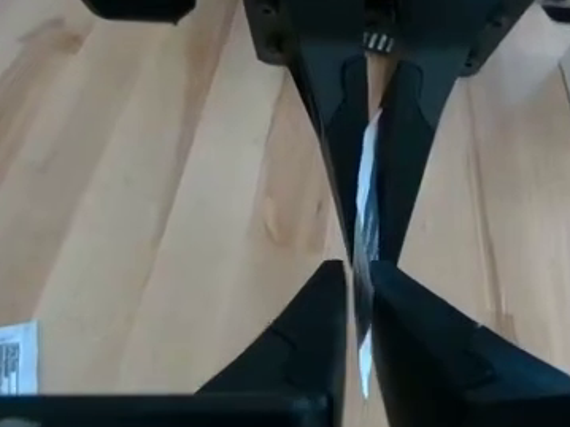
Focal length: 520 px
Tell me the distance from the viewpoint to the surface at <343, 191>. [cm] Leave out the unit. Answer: 12.5
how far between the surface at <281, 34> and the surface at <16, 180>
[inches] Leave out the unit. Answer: 8.2
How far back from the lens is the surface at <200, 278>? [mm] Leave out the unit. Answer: 268
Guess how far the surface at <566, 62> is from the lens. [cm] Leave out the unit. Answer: 40.6
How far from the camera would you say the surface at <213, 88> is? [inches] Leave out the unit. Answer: 13.6
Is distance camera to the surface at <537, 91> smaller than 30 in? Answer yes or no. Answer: yes
